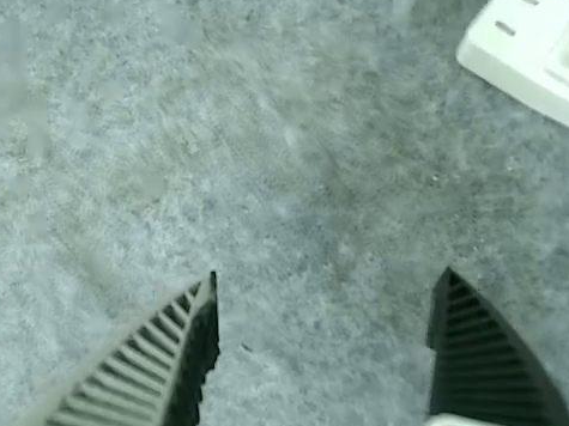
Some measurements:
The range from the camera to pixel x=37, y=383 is 7.9 inches.
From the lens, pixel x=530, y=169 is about 7.1 inches away.
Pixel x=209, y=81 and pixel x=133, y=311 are 3.6 inches apart.
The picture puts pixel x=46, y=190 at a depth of 8.3 inches.
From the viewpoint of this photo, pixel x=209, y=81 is 8.1 inches away.
